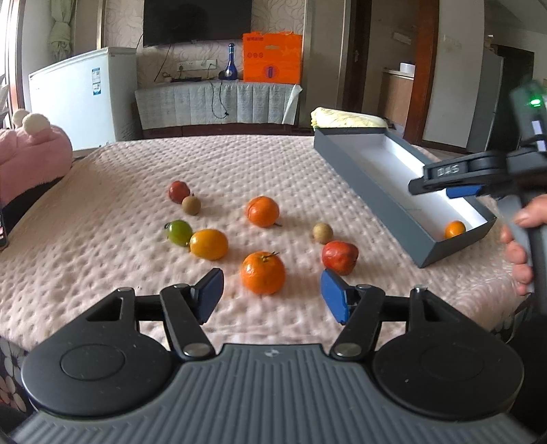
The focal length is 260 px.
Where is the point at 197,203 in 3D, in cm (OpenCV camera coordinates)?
(-9.9, -1.4, 32.3)

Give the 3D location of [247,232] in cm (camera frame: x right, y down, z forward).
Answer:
(-3.1, 2.2, 30.1)

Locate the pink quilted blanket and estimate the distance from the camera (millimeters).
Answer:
[119, 205], 332 millimeters

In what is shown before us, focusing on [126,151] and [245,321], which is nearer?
[245,321]

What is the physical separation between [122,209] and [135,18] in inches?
91.46

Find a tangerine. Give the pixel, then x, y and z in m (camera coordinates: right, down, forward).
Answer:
(262, 272), at (-0.009, 0.050, 0.212)

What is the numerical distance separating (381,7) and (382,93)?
1373mm

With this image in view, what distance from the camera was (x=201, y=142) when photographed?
0.569 m

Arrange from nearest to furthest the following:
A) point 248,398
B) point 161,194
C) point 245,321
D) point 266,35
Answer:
point 248,398
point 245,321
point 161,194
point 266,35

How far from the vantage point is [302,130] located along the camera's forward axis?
85.42 inches

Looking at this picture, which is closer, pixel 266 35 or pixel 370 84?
pixel 266 35

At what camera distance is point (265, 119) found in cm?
181.8

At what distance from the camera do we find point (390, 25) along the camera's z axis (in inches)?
102.66

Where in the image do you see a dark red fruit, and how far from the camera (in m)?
[178,191], 0.338 m

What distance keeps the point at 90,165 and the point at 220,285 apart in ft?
1.712

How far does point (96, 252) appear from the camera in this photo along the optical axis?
0.806 ft

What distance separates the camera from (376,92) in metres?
3.223

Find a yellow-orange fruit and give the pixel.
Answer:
[209, 243]

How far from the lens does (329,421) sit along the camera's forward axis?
0.121 ft

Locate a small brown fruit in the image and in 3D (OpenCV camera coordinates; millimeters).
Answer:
(322,233), at (55, 22, 282)

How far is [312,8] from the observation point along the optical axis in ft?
5.399

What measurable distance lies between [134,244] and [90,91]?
176.3 cm
